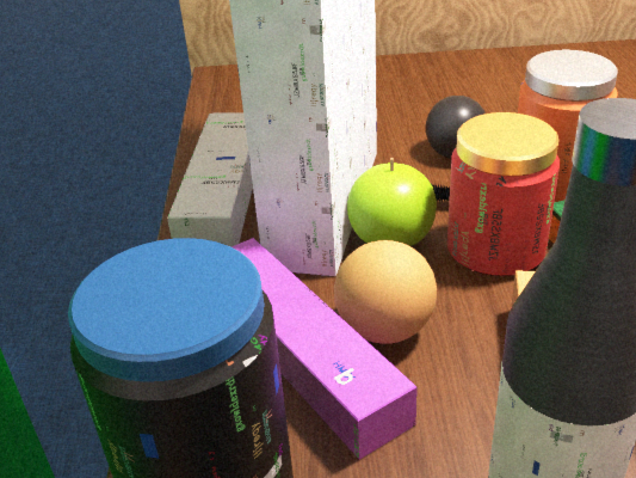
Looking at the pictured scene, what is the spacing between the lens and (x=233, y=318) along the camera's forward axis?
12.16 inches

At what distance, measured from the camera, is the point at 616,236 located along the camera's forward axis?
0.827 ft

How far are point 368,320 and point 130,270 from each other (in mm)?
170

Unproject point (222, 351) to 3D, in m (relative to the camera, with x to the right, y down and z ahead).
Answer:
(-0.039, 0.046, 0.305)

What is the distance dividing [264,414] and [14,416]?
97.5cm

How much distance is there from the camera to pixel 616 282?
0.262m

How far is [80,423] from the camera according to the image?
167.7 cm

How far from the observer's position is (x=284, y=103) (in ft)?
1.583

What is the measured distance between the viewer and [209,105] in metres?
0.809

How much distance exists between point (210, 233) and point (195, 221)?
0.049 ft

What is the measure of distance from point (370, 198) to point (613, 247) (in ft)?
0.980

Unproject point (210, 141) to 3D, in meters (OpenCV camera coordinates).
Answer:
(-0.094, -0.085, 0.665)

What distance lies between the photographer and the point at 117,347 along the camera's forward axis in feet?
0.981

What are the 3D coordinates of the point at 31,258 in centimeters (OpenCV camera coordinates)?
(-82.4, 5.7, 220.2)

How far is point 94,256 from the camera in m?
2.194

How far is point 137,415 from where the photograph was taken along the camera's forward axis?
308 mm
